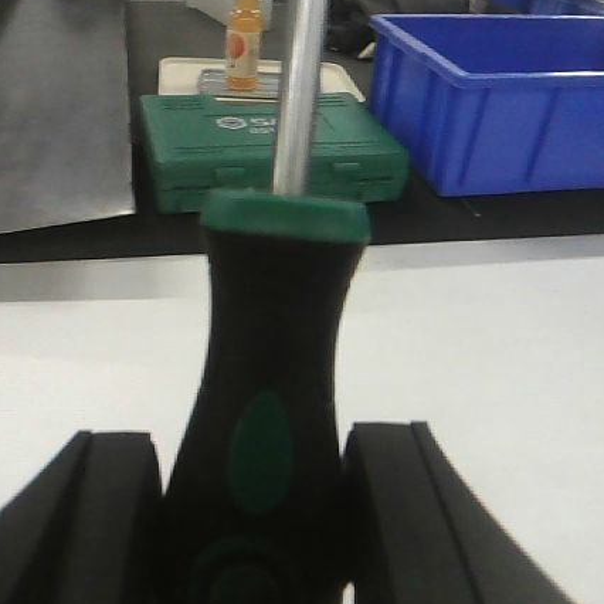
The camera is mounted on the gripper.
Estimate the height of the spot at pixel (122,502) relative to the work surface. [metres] 0.372 metres
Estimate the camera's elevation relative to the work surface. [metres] 0.447 metres
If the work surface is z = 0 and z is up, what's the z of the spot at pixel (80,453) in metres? 0.370 metres
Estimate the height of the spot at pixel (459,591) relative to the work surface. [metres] 0.381 metres
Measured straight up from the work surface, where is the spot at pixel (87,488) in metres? 0.371 metres
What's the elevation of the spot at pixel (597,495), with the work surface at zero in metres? 0.000 metres
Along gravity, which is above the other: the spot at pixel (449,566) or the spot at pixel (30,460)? The spot at pixel (449,566)
